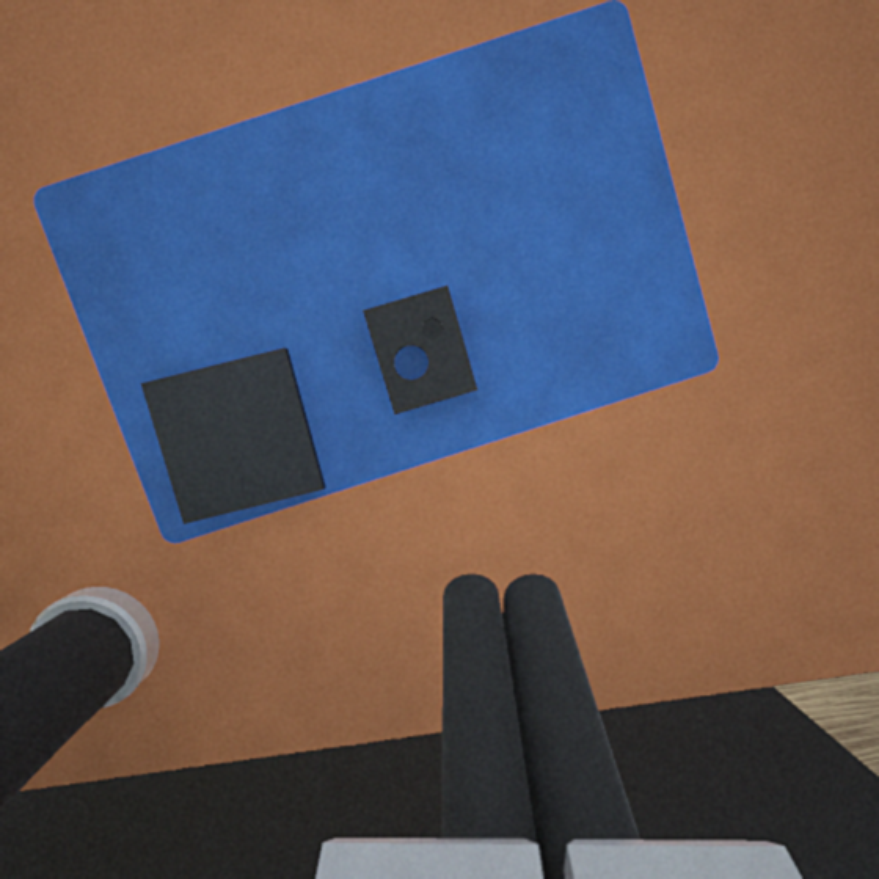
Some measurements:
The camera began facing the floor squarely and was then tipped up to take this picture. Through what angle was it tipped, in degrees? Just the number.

6

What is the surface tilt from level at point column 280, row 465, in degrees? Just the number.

0

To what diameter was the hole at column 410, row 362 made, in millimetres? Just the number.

26

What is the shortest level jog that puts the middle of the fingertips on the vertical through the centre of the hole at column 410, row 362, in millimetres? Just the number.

68

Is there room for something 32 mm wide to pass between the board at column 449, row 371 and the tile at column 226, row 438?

yes

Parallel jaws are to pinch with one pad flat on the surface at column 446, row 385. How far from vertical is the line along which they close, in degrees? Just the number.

0

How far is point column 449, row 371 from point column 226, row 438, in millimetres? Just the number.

174

